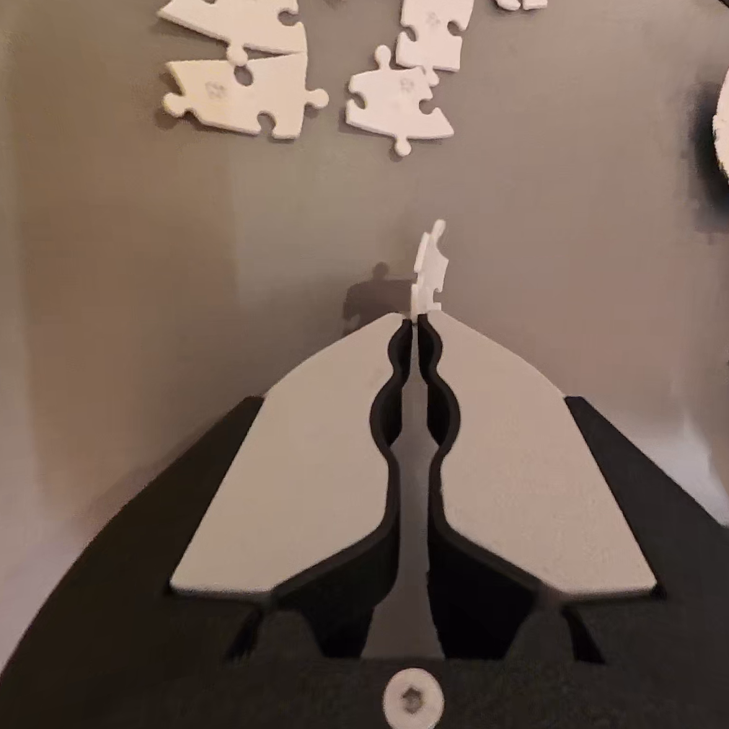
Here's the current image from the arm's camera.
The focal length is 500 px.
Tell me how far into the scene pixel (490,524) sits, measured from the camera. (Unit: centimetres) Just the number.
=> 7.0
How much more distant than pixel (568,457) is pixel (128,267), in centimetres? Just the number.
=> 6.1
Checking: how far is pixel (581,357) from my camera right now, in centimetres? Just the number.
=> 20.9
